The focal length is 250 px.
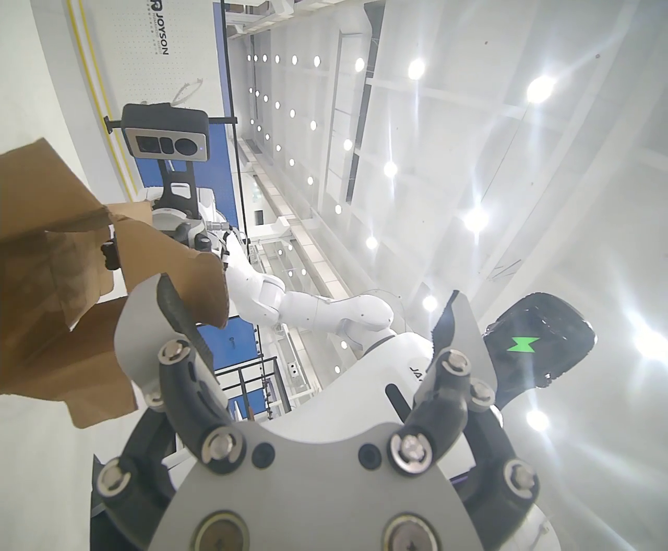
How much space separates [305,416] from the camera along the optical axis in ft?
1.56

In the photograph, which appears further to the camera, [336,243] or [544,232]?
[336,243]

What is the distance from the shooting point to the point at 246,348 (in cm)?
484.5

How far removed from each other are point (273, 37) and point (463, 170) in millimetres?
6463

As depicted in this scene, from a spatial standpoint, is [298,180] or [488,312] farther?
[298,180]

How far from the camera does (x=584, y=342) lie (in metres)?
0.42

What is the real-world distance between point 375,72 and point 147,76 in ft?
13.97

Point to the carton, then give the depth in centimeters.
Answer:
(172,271), 12.0 centimeters

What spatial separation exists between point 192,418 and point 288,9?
702.4cm

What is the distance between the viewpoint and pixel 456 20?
3.30 metres

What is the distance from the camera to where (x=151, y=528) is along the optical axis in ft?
0.17

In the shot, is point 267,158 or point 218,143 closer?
point 218,143

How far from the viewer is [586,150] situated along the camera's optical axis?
2.70 meters

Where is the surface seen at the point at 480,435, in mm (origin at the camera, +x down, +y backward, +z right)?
(46, -71, 48)

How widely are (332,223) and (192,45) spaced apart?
16.943 feet

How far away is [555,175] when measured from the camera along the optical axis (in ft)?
10.00

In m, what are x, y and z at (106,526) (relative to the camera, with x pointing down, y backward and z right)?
(0.555, -0.488, -0.479)

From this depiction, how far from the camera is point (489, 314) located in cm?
410.2
